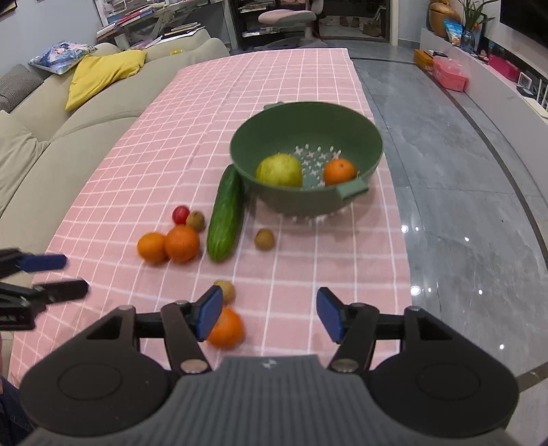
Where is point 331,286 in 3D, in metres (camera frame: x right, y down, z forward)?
(0.068, 0.063, 0.278)

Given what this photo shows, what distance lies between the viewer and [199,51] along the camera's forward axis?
1108 mm

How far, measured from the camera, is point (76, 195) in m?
0.472

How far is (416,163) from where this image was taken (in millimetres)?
935

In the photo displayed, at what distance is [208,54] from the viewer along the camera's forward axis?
1.147 m

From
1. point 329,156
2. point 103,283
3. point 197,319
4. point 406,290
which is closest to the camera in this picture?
point 197,319

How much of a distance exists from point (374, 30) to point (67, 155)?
342.0 cm

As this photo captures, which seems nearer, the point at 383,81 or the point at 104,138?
the point at 104,138

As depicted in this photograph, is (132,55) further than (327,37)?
No

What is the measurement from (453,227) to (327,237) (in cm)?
71.1

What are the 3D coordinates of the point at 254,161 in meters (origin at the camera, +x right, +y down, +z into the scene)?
(-0.025, -0.103, 0.369)

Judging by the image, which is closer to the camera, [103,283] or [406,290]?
[406,290]

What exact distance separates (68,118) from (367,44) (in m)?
2.747

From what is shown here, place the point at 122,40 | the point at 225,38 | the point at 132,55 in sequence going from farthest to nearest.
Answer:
the point at 225,38 → the point at 122,40 → the point at 132,55

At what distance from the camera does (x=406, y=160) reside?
94.9cm

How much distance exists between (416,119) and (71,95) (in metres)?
1.833

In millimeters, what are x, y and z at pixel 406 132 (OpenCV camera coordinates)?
(656, -475, 1059)

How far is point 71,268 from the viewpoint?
0.347m

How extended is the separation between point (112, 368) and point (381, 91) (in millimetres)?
1738

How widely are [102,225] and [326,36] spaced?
3.065m

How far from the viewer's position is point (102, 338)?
6.6 centimetres

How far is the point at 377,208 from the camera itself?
1.081ft

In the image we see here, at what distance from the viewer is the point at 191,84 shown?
2.332ft
